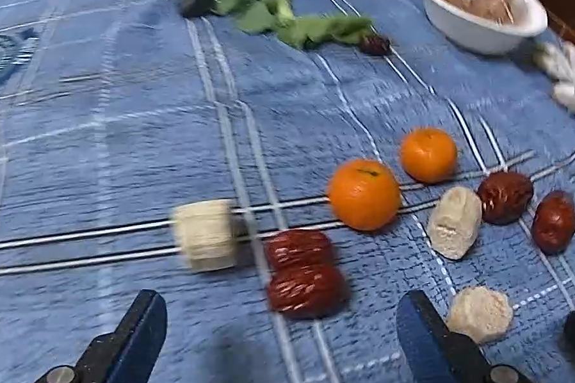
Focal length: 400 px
the orange seen at (364,195) physical width: 3.3 centimetres.
more distant: the white bowl seen at (474,32) or the orange seen at (364,195): The white bowl.
direct distance the orange seen at (364,195)–the white bowl seen at (474,32): 24.9 centimetres.
